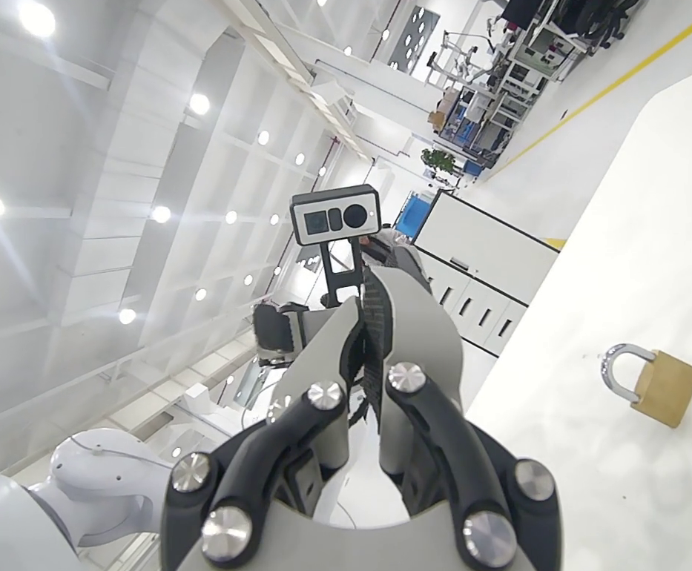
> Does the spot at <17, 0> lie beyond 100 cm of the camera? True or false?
true
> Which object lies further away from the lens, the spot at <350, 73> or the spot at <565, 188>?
the spot at <350, 73>
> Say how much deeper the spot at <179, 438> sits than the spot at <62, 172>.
219 cm
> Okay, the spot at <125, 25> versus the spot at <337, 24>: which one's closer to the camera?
the spot at <125, 25>
